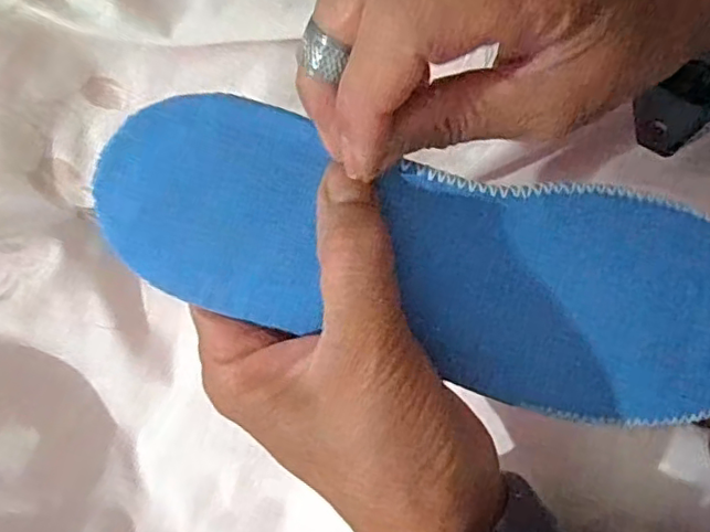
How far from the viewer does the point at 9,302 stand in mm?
374

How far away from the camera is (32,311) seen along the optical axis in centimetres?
37.8

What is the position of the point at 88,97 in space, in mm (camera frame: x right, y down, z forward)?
(-154, -98, 382)

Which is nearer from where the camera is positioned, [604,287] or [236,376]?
[236,376]

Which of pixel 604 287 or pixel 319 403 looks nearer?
pixel 319 403

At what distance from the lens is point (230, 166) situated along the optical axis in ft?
0.631

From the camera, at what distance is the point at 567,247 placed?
216 millimetres

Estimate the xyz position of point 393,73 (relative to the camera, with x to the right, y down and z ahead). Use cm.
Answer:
(0.9, -4.6, 15.4)

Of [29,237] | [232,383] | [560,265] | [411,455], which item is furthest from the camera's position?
[29,237]

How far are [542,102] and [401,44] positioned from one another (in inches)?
2.12

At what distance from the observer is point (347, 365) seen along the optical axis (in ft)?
0.579

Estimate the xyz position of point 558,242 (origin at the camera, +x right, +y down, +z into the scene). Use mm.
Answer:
(67, -8, 215)

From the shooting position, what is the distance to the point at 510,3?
0.147m

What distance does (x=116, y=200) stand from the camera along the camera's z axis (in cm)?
18.8

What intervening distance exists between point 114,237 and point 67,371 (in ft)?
0.744

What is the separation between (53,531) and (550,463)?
0.866ft

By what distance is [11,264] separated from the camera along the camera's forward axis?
374 mm

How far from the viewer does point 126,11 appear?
0.358 meters

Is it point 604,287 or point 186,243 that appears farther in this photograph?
point 604,287

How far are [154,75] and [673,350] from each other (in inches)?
12.08

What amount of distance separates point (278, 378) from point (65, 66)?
0.908ft

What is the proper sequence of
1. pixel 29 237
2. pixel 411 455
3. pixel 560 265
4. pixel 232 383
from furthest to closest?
pixel 29 237 > pixel 560 265 > pixel 232 383 > pixel 411 455

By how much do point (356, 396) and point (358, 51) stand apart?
0.290 ft
